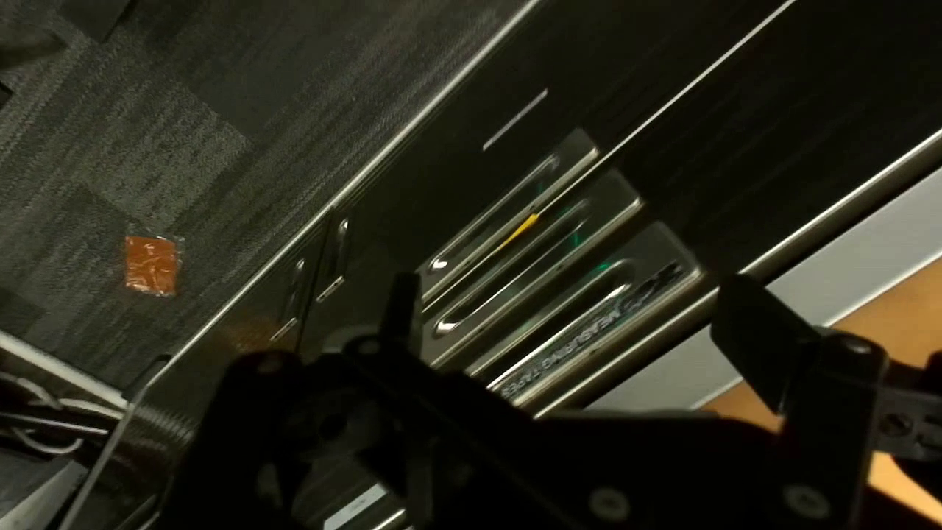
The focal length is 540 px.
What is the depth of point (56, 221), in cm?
121.1
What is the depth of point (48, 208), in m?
1.20
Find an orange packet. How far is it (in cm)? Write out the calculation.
Pixel: (150, 265)
Edges: (126, 264), (178, 267)
Span in pixels = √((178 - 126)² + (267 - 264)²) = 52 px
Actual span ≈ 11.7 cm
Depth = focal length · actual span / span in pixels = 540 · 11.7 / 52 = 121.5 cm
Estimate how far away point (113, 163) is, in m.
1.16
